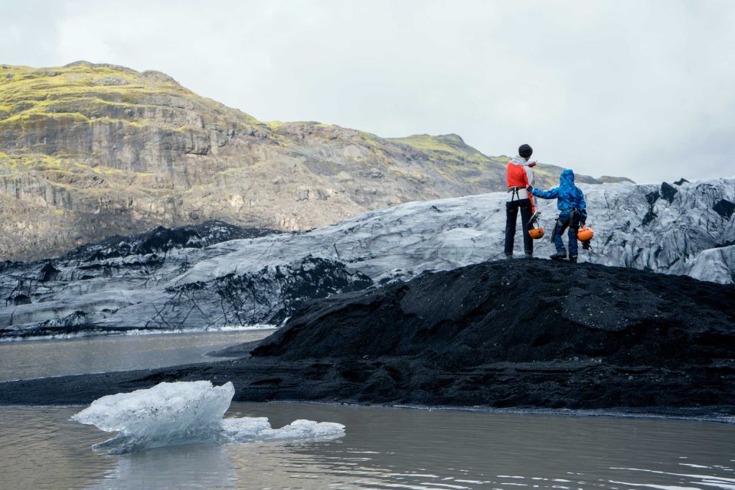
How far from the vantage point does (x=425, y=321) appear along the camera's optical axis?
12.5 m

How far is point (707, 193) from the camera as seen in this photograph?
108 feet

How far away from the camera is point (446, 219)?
128ft

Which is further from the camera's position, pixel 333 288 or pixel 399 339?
pixel 333 288

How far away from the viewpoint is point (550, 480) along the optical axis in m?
5.30

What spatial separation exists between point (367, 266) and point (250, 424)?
30369 millimetres

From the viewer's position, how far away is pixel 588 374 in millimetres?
9602

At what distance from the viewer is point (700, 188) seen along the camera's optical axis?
33.3m

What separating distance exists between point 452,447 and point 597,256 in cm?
2668

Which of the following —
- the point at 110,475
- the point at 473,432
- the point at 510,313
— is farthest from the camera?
the point at 510,313

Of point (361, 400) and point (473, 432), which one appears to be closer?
point (473, 432)

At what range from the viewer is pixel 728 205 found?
1265 inches

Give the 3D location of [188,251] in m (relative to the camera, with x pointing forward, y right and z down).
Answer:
(45.41, -10.74, 0.39)

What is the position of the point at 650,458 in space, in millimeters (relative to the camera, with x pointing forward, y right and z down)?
(6004, 2248, 1701)

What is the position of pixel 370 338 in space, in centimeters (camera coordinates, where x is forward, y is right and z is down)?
(1296, 5, 161)

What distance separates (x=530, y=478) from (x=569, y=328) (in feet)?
19.0

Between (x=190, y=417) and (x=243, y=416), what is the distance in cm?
181

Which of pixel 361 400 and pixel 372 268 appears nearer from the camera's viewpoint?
pixel 361 400

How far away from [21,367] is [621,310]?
14.2 metres

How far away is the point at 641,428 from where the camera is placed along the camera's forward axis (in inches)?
293

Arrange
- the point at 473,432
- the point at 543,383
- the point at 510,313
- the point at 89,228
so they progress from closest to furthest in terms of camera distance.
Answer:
the point at 473,432
the point at 543,383
the point at 510,313
the point at 89,228

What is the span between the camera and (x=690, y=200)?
32.9 m

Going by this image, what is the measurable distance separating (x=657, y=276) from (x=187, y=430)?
344 inches
